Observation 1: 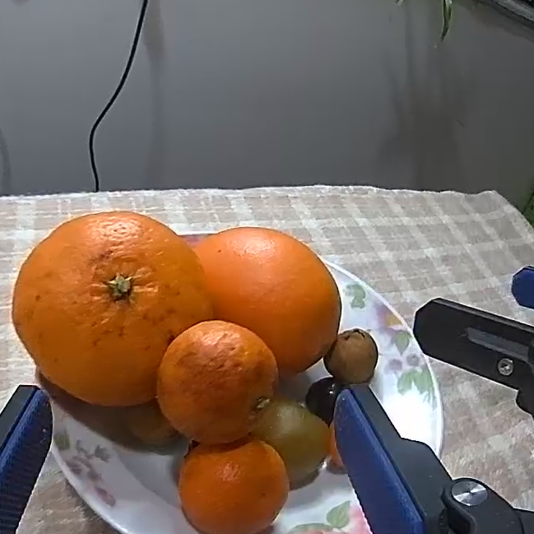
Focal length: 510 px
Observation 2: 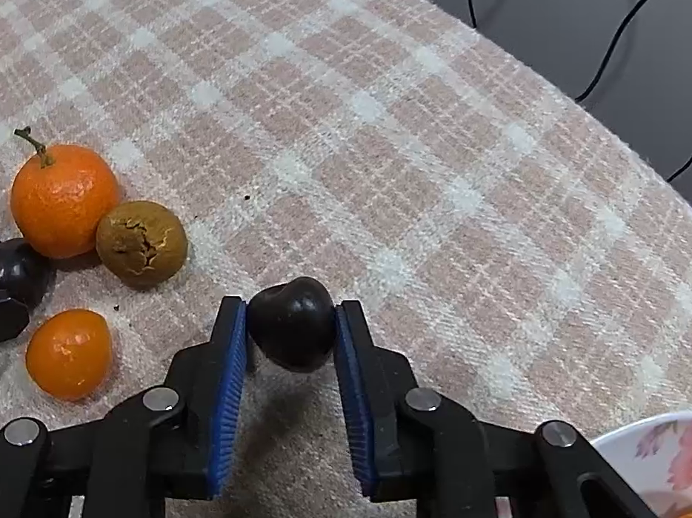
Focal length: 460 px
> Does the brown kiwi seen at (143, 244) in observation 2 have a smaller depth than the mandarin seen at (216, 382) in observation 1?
yep
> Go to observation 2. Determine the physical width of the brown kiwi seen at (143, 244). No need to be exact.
about 3 cm
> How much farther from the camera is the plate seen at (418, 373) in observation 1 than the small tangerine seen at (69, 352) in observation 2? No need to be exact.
11 cm
